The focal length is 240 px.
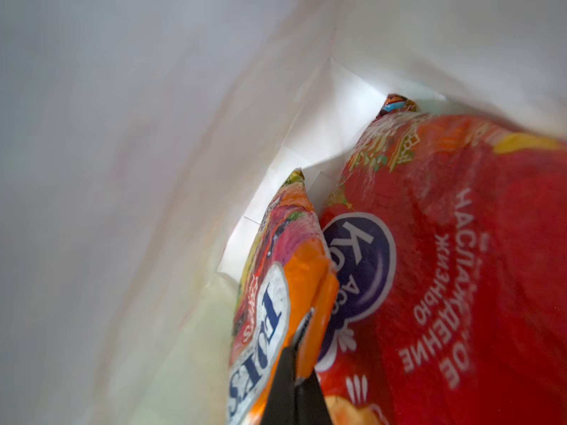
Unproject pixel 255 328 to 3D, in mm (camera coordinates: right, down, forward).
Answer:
(-14, 57, 124)

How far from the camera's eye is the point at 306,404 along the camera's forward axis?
6.2cm

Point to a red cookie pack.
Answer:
(498, 258)

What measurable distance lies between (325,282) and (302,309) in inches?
0.51

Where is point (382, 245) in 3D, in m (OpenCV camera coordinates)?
(0.052, 0.017, 0.122)

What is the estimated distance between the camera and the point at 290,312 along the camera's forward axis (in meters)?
0.092

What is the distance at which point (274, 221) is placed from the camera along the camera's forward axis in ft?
0.511

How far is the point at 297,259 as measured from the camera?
0.102 metres

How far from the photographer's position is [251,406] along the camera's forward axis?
100 mm

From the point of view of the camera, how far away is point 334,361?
0.339 ft

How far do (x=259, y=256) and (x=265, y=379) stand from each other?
7.6 cm

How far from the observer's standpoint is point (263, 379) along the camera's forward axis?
0.097 meters

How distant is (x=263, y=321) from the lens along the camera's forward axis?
115 millimetres
